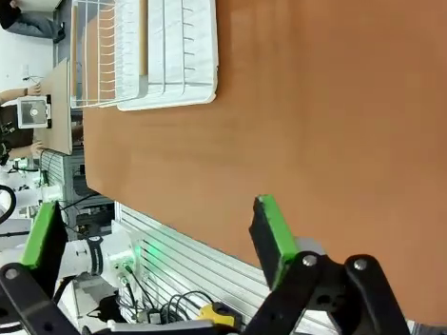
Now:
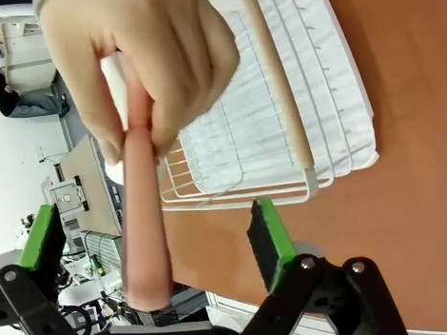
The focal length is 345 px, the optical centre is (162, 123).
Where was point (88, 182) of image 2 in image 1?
[57, 102]
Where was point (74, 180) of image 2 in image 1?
[45, 98]
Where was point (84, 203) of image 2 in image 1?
[48, 120]
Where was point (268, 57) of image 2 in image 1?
[138, 3]
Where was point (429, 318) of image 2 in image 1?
[234, 243]
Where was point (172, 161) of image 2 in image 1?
[109, 83]
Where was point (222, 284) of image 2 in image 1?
[117, 191]
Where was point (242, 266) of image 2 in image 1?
[131, 175]
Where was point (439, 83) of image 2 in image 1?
[263, 51]
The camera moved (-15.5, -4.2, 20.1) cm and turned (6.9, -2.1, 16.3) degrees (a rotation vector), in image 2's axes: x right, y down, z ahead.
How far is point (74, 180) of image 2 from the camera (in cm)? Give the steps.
Same point in image 1: (45, 98)
Lens distortion: too large to triangulate
Estimated depth ≈ 229.1 cm
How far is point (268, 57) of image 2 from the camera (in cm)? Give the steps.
Same point in image 1: (138, 3)
Lens distortion: too large to triangulate
Estimated depth ≈ 30.5 cm
